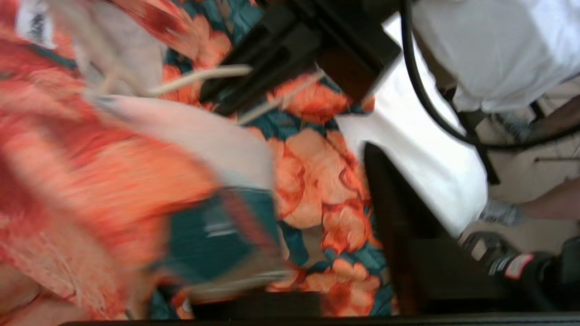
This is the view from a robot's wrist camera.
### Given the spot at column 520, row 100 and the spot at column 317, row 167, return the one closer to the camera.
It looks like the spot at column 317, row 167 is nearer.

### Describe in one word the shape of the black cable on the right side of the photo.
Curved

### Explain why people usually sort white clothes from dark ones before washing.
Dye from dark clothes can run and stain the white ones.

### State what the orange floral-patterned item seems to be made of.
Soft woven fabric

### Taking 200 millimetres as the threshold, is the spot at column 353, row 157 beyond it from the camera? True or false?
true

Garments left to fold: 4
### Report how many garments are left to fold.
There are 4 garments left to fold.

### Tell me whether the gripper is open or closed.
It looks open

